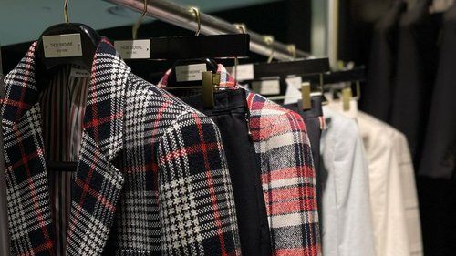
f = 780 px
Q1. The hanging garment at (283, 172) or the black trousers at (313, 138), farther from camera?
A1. The black trousers

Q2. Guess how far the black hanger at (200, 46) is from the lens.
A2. 176 cm

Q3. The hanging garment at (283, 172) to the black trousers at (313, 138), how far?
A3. 33 cm

